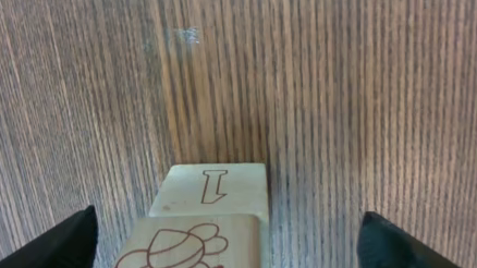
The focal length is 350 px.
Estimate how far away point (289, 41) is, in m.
0.10
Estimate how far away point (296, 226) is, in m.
0.12
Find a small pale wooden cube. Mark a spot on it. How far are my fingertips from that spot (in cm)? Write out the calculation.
Where the fingertips would meet: at (226, 229), depth ≈ 9.5 cm
Small pale wooden cube: at (191, 254), depth ≈ 7.3 cm
Ahead = object depth − fingertip depth = 7.3 − 9.5 = -2.2 cm
Right of the fingertips ≈ -0.7 cm
Down from the fingertips ≈ -0.3 cm
Straight-line distance = √(ahead² + right² + down²) = √((-2.2)² + (-0.7)² + (-0.3)²) = 2.3 cm
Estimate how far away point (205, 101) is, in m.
0.11
